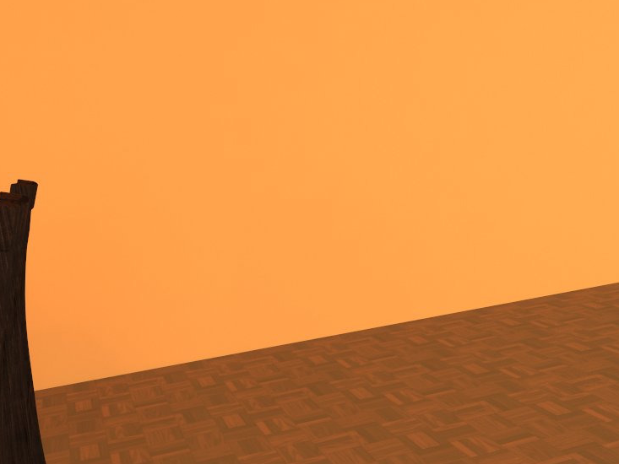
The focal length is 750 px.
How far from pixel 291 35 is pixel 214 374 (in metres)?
1.34

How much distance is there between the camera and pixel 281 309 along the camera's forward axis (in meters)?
3.03

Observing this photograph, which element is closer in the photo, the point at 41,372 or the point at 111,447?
the point at 111,447

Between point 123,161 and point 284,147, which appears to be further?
point 284,147

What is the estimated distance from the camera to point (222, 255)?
2930 mm

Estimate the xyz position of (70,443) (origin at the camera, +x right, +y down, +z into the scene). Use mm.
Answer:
(-702, 621, 2227)

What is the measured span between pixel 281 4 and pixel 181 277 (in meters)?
1.13

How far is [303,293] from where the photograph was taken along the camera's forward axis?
3.06 meters

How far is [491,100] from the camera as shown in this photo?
325 centimetres

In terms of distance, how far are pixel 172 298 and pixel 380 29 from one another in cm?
137

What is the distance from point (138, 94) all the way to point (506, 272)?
177cm

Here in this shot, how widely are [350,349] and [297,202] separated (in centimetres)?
62

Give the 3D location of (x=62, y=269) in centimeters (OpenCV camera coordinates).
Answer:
(-90, 14, 274)

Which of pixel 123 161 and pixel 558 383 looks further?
pixel 123 161

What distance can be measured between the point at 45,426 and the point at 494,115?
2.18 meters

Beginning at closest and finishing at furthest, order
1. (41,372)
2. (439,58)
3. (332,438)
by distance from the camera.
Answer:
(332,438)
(41,372)
(439,58)

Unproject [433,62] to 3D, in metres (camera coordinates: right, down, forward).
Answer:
(0.53, -0.72, 3.14)

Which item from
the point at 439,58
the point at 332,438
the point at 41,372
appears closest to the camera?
the point at 332,438

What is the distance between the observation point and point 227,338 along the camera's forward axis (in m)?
2.97

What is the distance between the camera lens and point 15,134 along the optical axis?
2.65 metres

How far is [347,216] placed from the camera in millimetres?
3085

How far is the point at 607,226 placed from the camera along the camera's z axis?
3.52 m

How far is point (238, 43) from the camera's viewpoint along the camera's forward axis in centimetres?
287
